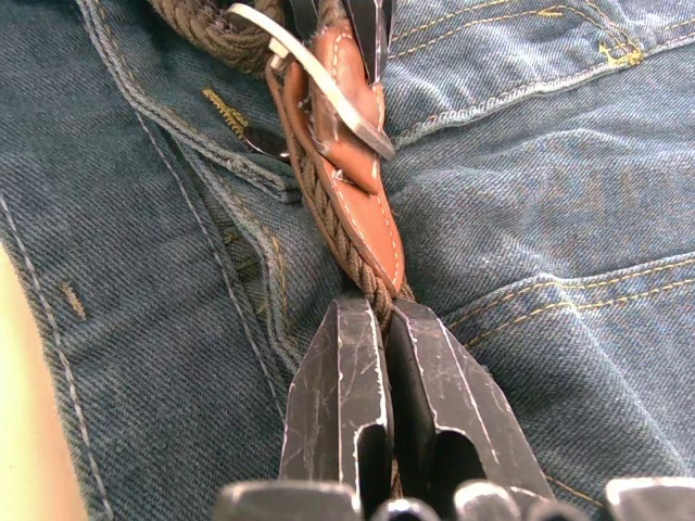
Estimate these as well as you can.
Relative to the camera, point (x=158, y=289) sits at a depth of 103 millimeters.
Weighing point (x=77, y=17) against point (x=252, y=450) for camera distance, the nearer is point (x=252, y=450).
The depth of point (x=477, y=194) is 120 millimeters.
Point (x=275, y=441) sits 94 millimeters from the camera.
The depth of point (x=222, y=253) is 109 millimeters.
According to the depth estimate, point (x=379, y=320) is 91 millimeters from the camera.
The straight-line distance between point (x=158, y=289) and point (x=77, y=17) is 89 millimeters.
